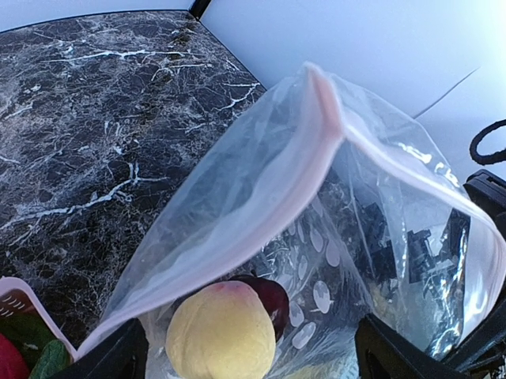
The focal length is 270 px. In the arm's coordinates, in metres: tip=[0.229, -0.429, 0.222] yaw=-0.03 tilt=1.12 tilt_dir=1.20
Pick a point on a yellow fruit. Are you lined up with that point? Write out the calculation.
Yellow fruit: pixel (220, 333)
Where the gripper would land, going straight down: (169, 338)
Gap right in the picture ≈ 0.026 m
Gap up in the picture ≈ 0.006 m
Picture right, in the arm's axes = (cos(yaw), sin(yaw)) = (cos(-0.03), sin(-0.03)) = (1.000, -0.030)
Picture up, in the arm's axes = (-sin(yaw), cos(yaw)) = (0.030, 1.000)
Move = gap right × picture right + gap up × picture up = 0.026 × (1.000, -0.030) + 0.006 × (0.030, 1.000) = (0.026, 0.005) m
Target = tip + move = (0.229, -0.429) + (0.026, 0.005) = (0.255, -0.424) m
Distance to move = √(0.026² + 0.005²) = 0.026 m
Lined up (within 0.02 m)? 0.026 ≥ 0.02, so no
